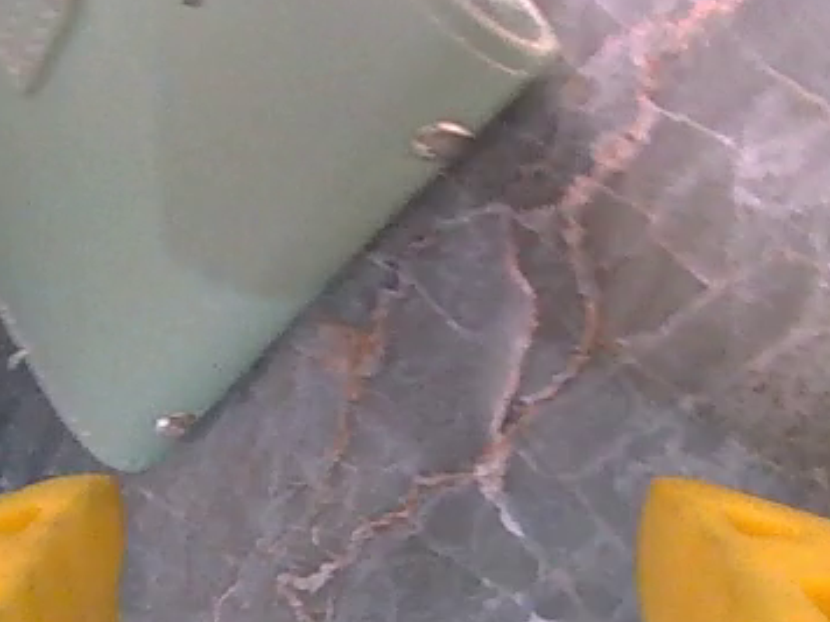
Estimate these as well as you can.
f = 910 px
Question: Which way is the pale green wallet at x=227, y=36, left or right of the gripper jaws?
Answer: Horizontally, the pale green wallet at x=227, y=36 is offset from the gripper to the left.

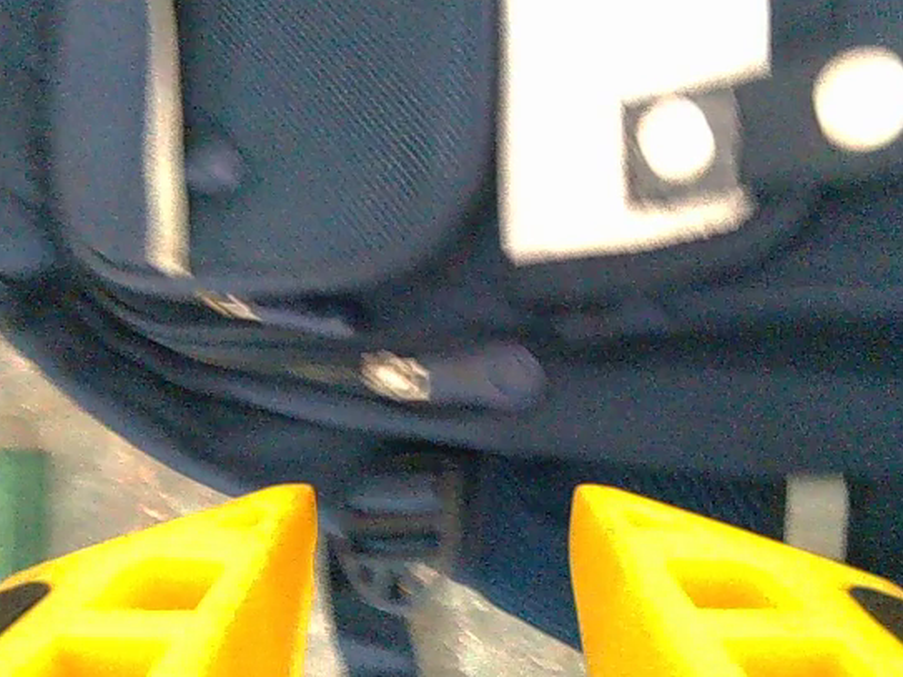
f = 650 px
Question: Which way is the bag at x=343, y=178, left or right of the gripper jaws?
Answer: Horizontally, the bag at x=343, y=178 is offset from the gripper to the left.

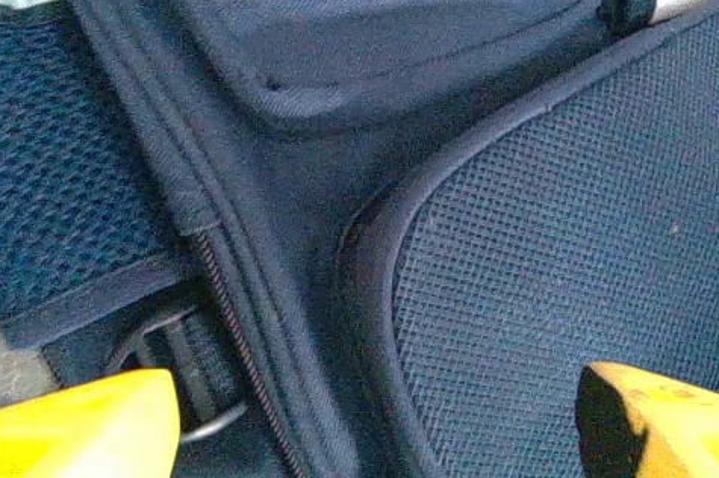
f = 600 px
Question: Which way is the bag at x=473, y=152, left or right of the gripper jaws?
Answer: Horizontally, the bag at x=473, y=152 is offset from the gripper to the right.

